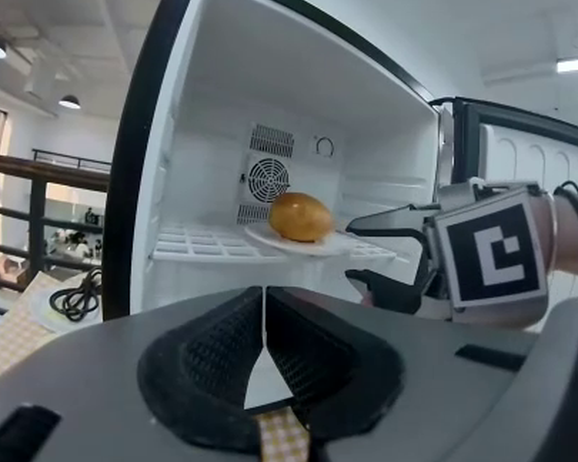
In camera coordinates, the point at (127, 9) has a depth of 54.4 inches.
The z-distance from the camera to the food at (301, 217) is 11.2 inches.
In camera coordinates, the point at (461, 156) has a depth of 10.6 inches.
